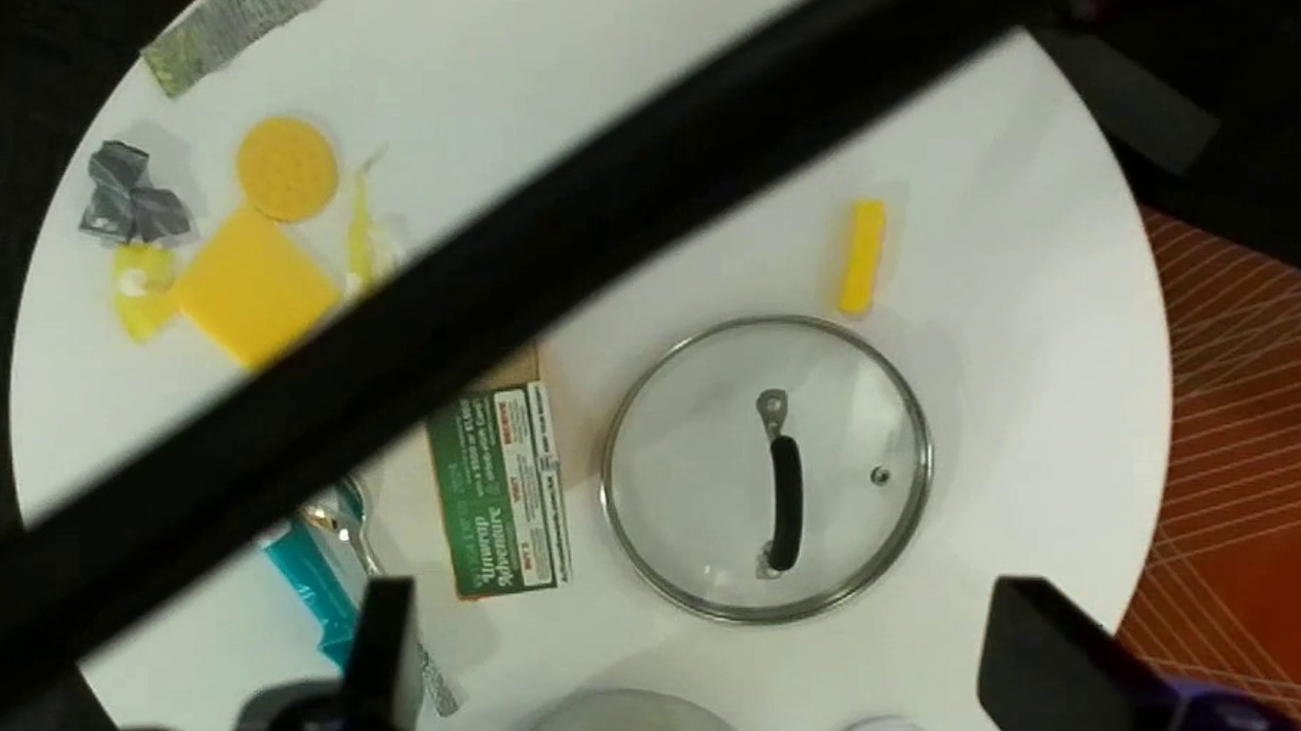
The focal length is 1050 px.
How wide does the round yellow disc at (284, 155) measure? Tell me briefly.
Close to 1.9 inches.
